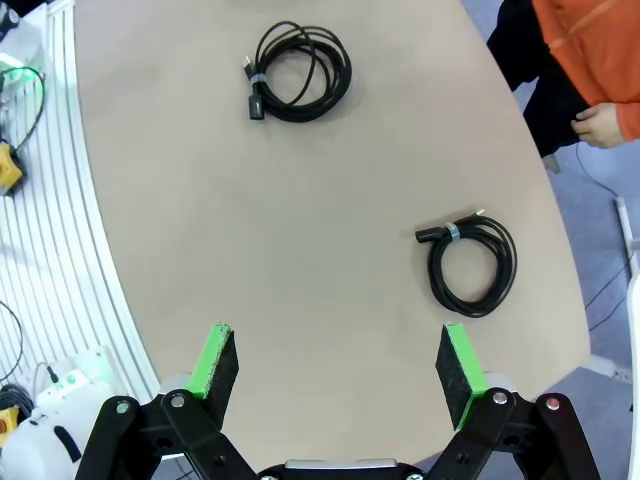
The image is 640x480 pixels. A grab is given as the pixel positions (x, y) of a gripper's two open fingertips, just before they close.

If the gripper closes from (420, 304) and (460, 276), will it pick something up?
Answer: Yes

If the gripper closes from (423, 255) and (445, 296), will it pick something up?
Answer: No

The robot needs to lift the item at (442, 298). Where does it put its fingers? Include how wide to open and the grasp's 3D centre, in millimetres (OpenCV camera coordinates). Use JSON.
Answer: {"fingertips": [[485, 264], [522, 250]], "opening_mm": 65, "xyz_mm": [245, 13, 447]}

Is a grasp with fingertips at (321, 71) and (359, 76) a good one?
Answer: Yes

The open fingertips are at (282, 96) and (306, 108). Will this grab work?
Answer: No

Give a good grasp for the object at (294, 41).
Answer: [[299, 67], [322, 67]]

